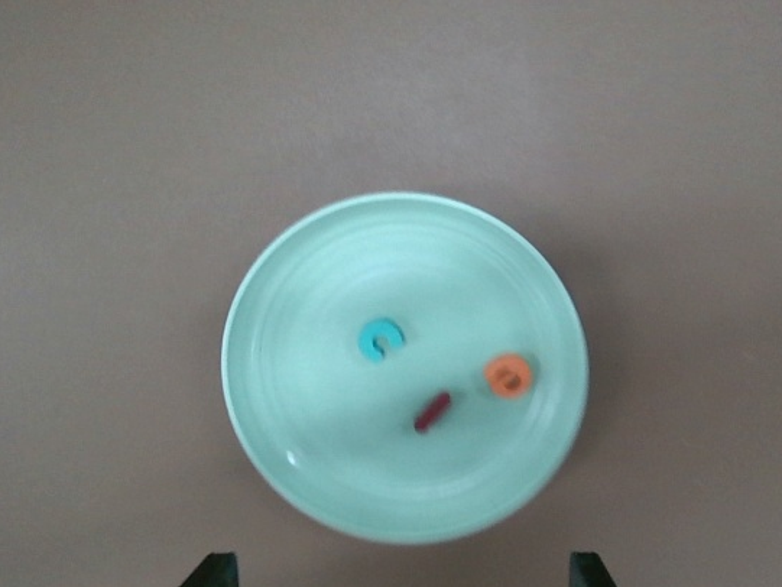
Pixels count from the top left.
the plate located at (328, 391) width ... 7.7 inches.
